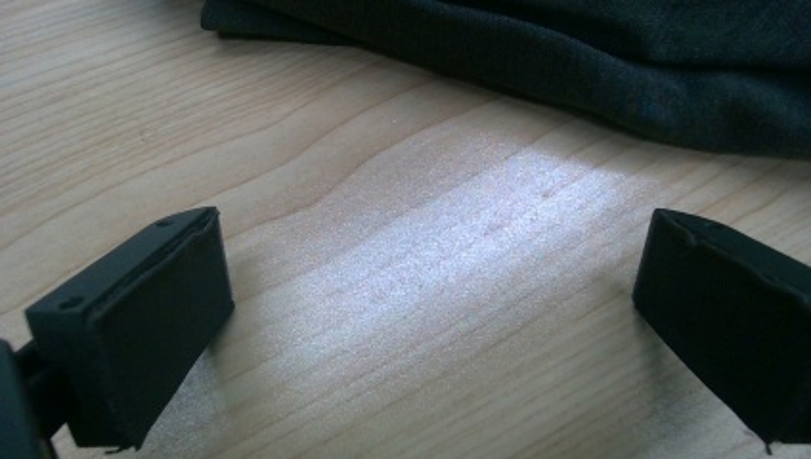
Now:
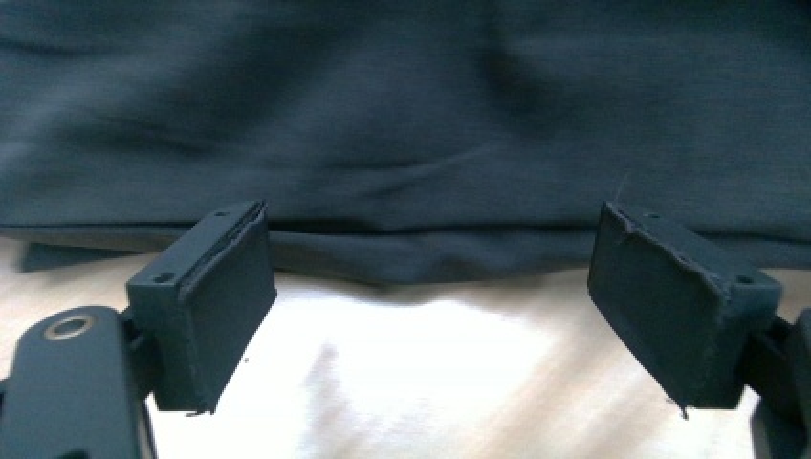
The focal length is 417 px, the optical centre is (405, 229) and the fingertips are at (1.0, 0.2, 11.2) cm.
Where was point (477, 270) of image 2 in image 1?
[759, 135]
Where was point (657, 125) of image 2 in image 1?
out of view
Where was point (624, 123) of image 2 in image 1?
out of view
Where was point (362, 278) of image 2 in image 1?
[615, 117]
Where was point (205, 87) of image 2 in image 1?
out of view
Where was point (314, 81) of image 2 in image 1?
out of view
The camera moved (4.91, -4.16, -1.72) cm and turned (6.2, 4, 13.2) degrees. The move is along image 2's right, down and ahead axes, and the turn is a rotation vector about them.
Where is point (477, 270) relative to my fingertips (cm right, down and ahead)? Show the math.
Same point in image 1: (759, 135)
Lens distortion: small
Corrected for the turn = (759, 135) rotated by (-6.2, -4, -13.2) degrees = (681, 116)
Parallax in x = 681 - 477 = 204 px
Pixels from centre = 681 - 405 = 276 px
Depth = (focal length * move right - pixels from centre * move ahead) / parallax = (417 * 4.91 - 276 * (-1.72)) / 204 = (2047.47 - (-474.72)) / 204 = 2522.19 / 204 = 12.4 cm
Right of the camera = (x - centre x) * depth / focal length = (477 - 405) * 12.4 / 417 = 2.1 cm
Down from the camera = (y - centre y) * depth / focal length = (270 - 229) * 12.4 / 417 = 1.2 cm
From the fingertips = (right, down, depth) - fingertips = (2.1, 1.2, 12.4) - (1.0, 0.2, 11.2) = (1.1, 1.0, 1.2) cm
Would closing now pinch that exact spot? maybe
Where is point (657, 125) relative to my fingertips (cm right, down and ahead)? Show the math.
Same point in image 1: out of view, so can't triangulate
Depth: about 12.1 cm
Right of the camera = (x - centre x) * depth / focal length = (657 - 405) * 12.1 / 417 = 7.3 cm
Down from the camera = (y - centre y) * depth / focal length = (125 - 229) * 12.1 / 417 = -3.0 cm
From the fingertips = (right, down, depth) - fingertips = (7.3, -3.0, 12.1) - (1.0, 0.2, 11.2) = (6.3, -3.2, 0.9) cm
Would closing now pinch that exact spot? no
